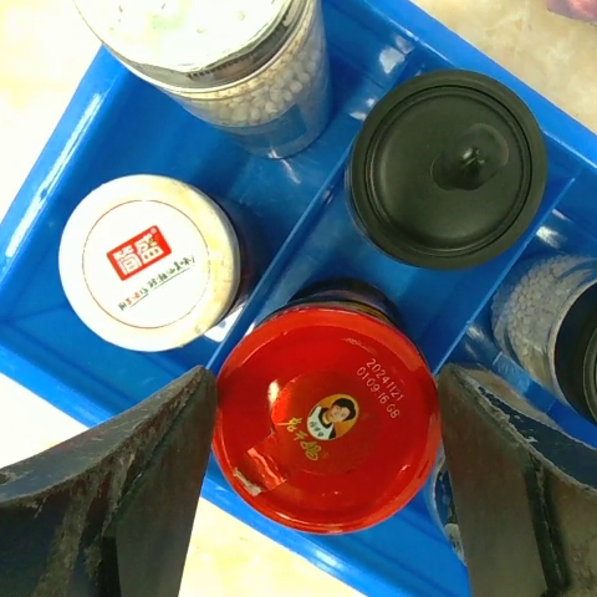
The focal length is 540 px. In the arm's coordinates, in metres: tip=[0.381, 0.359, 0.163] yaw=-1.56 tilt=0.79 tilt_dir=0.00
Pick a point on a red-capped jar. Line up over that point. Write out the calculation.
Red-capped jar: at (327, 413)
Going straight down, the gripper lands at: (326, 376)
Error right in the image: about 0.000 m
Error up in the image: about -0.008 m
Image right, in the arm's axes = (cos(yaw), sin(yaw)) = (cos(-1.56), sin(-1.56)) = (0.011, -1.000)
Image up, in the arm's axes = (-sin(yaw), cos(yaw)) = (1.000, 0.011)
Move = error right * image right + error up * image up = 0.000 * (0.011, -1.000) + (-0.008) * (1.000, 0.011) = (-0.008, 0.000) m
New position = tip + move = (0.381, 0.359) + (-0.008, 0.000) = (0.373, 0.359) m
Distance to move = sqrt((-0.008)^2 + 0.000^2) = 0.008 m
Lined up to begin with (within 0.02 m)? 0.008 < 0.02, so yes
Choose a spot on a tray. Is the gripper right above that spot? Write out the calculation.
Tray: at (126, 133)
Going straight down, the gripper lands at: (326, 376)
Error right in the image: about -0.082 m
Error up in the image: about 0.083 m
Image right, in the arm's axes = (cos(yaw), sin(yaw)) = (cos(-1.56), sin(-1.56)) = (0.011, -1.000)
Image up, in the arm's axes = (-sin(yaw), cos(yaw)) = (1.000, 0.011)
Move = error right * image right + error up * image up = -0.082 * (0.011, -1.000) + 0.083 * (1.000, 0.011) = (0.082, 0.083) m
New position = tip + move = (0.381, 0.359) + (0.082, 0.083) = (0.463, 0.442) m
Distance to move = sqrt(0.082^2 + 0.083^2) = 0.117 m
Lined up (within 0.02 m)? 0.117 >= 0.02, so no
